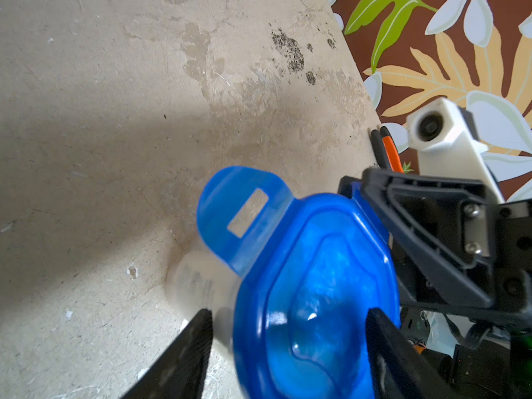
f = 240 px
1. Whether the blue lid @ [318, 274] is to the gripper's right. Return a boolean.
True
